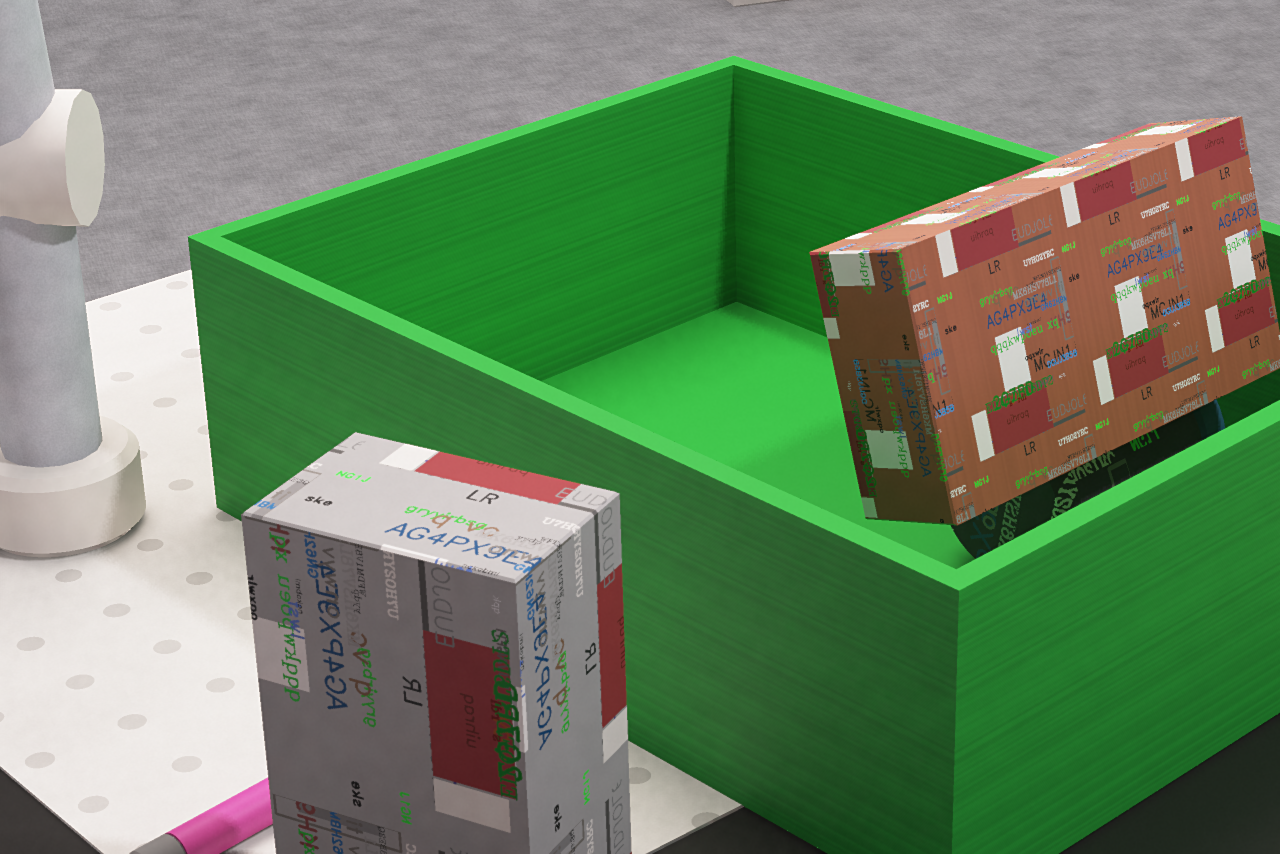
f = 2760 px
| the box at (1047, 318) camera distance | 95.3 centimetres |
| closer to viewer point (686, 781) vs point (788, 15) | point (686, 781) |
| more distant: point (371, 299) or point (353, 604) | point (371, 299) |
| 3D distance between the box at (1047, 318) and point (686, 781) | 20.2 centimetres |
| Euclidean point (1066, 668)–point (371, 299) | 39.2 centimetres |
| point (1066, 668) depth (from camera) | 87.0 centimetres |
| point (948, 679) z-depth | 83.3 centimetres |
